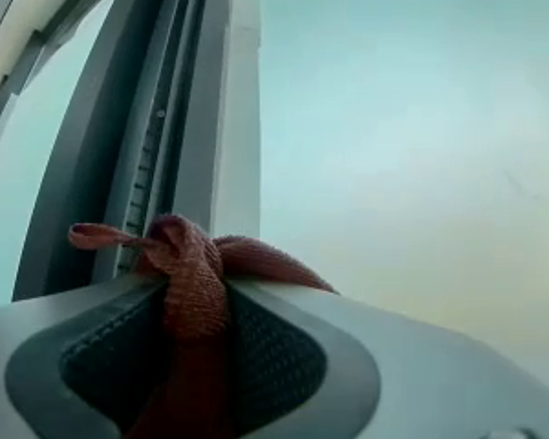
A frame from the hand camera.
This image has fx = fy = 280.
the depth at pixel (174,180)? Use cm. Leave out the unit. 20.5
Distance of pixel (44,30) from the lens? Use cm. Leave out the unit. 117.6
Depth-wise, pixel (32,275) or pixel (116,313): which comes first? pixel (116,313)
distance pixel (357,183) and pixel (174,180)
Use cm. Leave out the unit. 13.6
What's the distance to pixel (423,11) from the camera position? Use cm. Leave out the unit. 18.7
